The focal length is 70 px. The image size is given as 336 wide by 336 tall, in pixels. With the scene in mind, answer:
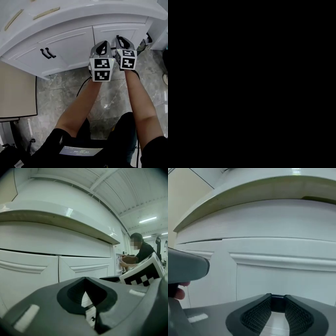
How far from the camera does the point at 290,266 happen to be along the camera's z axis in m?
0.111

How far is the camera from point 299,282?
10.2 cm

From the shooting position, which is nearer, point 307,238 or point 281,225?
point 307,238

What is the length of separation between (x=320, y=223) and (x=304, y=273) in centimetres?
10.2

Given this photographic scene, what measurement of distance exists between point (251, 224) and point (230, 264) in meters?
0.100

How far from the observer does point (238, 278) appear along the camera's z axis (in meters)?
0.162

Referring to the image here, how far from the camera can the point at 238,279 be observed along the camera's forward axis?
6.35 inches

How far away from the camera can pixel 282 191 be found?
124mm

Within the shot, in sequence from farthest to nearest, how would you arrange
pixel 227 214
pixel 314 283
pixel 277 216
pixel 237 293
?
pixel 227 214 → pixel 237 293 → pixel 277 216 → pixel 314 283

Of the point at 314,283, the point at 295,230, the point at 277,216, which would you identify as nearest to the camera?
the point at 314,283

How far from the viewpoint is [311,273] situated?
94 mm

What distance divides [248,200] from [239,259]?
143 millimetres

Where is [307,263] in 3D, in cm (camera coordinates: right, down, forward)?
(8.9, 1.8, 9.6)

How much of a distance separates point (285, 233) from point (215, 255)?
0.180 meters

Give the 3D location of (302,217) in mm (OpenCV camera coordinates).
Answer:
(92, -72, 115)

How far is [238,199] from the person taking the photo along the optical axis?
0.593 feet

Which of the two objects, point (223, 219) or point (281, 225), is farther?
point (223, 219)

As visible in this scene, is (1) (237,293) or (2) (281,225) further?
(1) (237,293)

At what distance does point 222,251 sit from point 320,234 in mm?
216

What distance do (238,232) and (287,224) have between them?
109mm

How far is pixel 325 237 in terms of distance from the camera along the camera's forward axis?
0.089 m

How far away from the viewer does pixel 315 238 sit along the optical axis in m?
0.099

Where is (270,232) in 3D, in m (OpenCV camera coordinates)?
(0.035, -0.040, 0.143)
